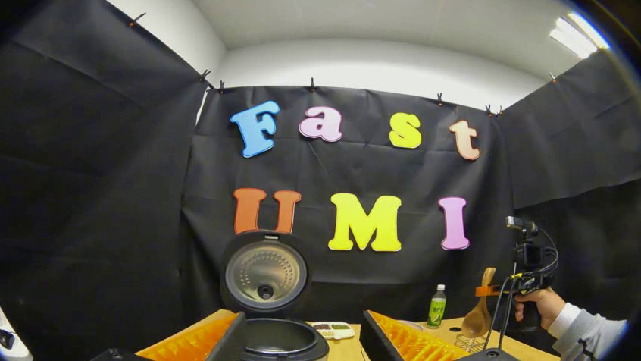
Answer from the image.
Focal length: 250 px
Could you tell me how far apart the cooker at pixel (x=278, y=359) and the surface at (x=256, y=288) really are? I need it in centimetres. -> 21.7 cm
Which is nearest the camera out of the cooker at pixel (x=278, y=359) and the surface at (x=364, y=243)? -> the cooker at pixel (x=278, y=359)
What distance separates the surface at (x=285, y=289) from the surface at (x=422, y=280)? I need it in centimetres. -> 78.7 cm
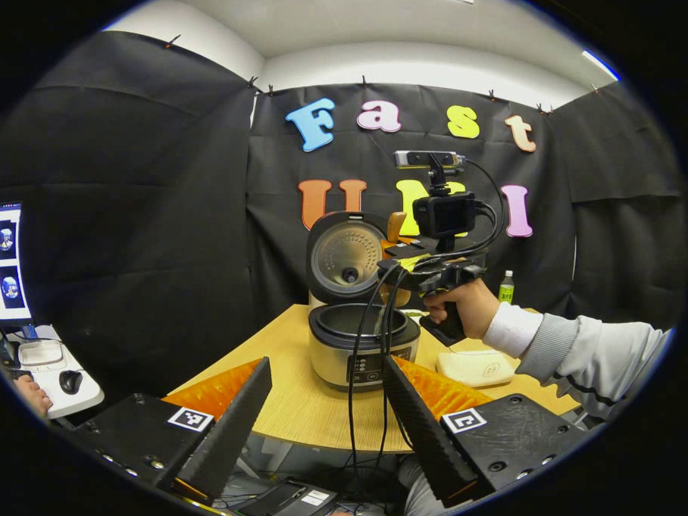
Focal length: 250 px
Could you tell me how far apart the table at pixel (x=301, y=405) and the pale lidded container at pixel (x=476, y=367) really are? I need it in centimetres. -> 38.6 cm
Which is nearest the camera out of the table at pixel (x=301, y=405) and the pale lidded container at pixel (x=476, y=367)? -> the table
What distance separates the surface at (x=460, y=364) from the surface at (x=266, y=187)? I need it in centimetres. -> 114.5 cm
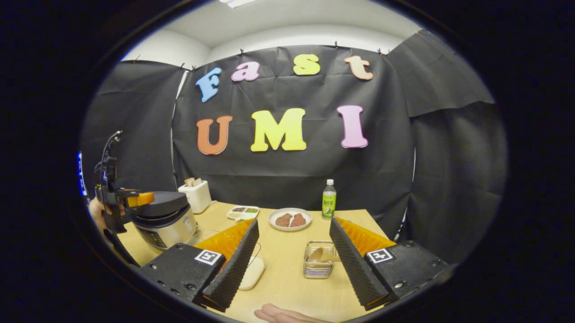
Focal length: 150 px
Could you tell me how far apart the surface at (x=170, y=175) and the surface at (x=374, y=146) really are? I need it in centimetres. -> 154.7 cm
Which is nearest the camera out of the surface at (x=278, y=165) and the surface at (x=321, y=270)? -> the surface at (x=321, y=270)
What distance separates the surface at (x=169, y=204) from the surface at (x=232, y=110)? I need it in centimetres. -> 83.2 cm
